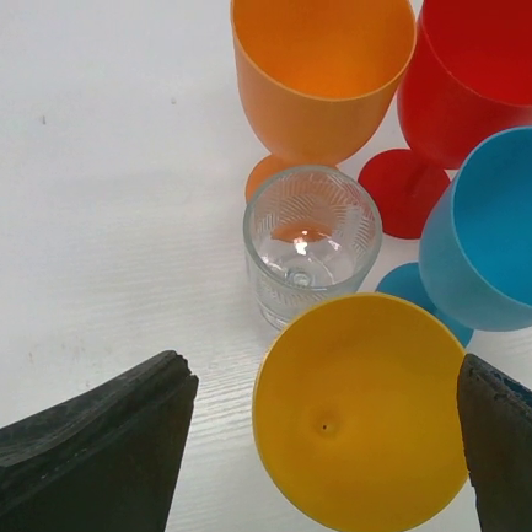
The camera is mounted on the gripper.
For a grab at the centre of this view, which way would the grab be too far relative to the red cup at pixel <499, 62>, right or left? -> Left.
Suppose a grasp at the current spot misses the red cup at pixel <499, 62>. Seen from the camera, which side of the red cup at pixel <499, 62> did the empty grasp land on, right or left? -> Left.
